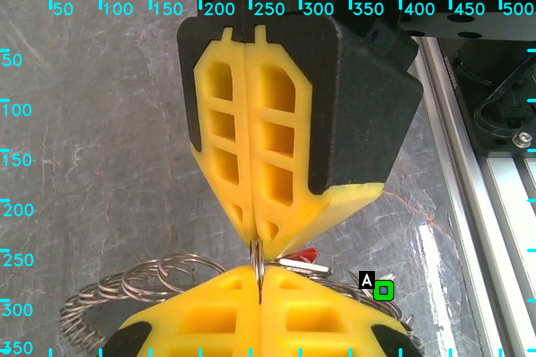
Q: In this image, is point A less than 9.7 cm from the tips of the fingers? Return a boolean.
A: false
